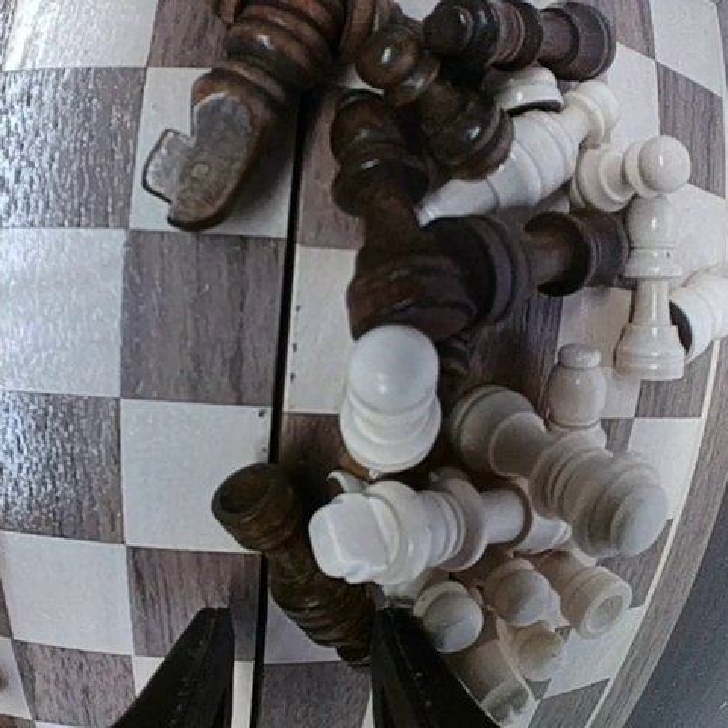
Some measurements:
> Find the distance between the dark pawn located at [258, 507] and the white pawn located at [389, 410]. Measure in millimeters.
Around 31 millimeters.
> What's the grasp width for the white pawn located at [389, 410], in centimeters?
Best guess: 1.2 centimeters.
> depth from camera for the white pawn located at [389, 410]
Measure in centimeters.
About 6.2 centimeters from the camera.
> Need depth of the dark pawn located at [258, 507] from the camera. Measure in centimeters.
Its depth is about 8.1 centimeters.
